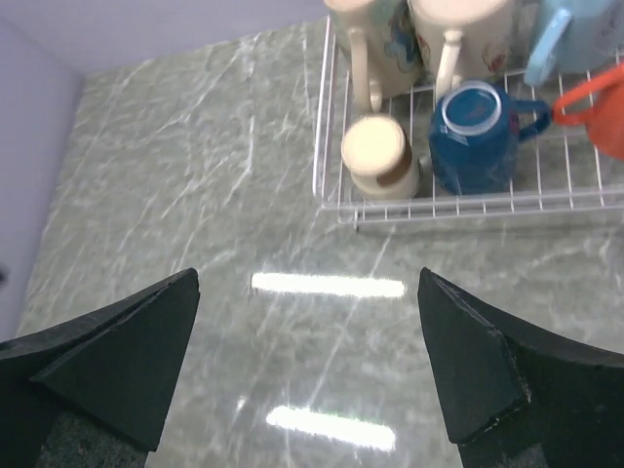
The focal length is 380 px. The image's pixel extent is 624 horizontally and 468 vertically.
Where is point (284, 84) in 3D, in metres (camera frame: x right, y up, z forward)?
(-0.057, 0.237, 0.612)

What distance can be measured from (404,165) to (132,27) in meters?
0.615

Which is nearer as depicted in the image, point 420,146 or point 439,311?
point 439,311

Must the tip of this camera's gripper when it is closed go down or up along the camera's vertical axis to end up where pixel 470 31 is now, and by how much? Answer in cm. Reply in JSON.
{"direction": "up", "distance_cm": 20.5}

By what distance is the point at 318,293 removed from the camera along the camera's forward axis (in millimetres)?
498

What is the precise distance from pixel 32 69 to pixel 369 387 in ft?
2.868

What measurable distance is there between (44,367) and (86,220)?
0.757 meters

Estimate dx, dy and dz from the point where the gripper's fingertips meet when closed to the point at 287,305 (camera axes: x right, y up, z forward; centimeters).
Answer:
(-3.8, -8.0, 36.2)

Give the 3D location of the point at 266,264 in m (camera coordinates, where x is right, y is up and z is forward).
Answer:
(-0.074, -0.046, 0.538)

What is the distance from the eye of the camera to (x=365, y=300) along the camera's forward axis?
47.2 centimetres

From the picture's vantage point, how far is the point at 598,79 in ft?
1.028

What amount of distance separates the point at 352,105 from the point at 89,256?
534 mm

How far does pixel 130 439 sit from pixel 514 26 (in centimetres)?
44.9

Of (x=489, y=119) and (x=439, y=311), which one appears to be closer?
(x=439, y=311)

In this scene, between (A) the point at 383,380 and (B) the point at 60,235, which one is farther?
(B) the point at 60,235

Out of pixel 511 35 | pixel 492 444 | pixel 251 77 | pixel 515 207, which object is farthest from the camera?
pixel 251 77

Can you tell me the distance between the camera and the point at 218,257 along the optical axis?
574 millimetres

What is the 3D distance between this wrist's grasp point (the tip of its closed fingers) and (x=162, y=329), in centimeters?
5.5

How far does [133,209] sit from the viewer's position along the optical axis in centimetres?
67.2

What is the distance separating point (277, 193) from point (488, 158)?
31.3 cm

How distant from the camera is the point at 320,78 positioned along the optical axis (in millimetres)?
587

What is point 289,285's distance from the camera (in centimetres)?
51.7

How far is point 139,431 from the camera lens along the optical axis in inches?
4.05

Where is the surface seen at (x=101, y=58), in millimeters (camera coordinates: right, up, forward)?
(-455, 362, 791)

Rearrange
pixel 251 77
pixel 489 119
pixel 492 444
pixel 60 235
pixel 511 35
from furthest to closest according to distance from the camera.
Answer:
1. pixel 60 235
2. pixel 251 77
3. pixel 511 35
4. pixel 489 119
5. pixel 492 444

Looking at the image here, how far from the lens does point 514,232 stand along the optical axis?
0.426 metres

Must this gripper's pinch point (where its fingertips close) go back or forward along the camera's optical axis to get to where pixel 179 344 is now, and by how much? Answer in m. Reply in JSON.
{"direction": "back", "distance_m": 0.018}
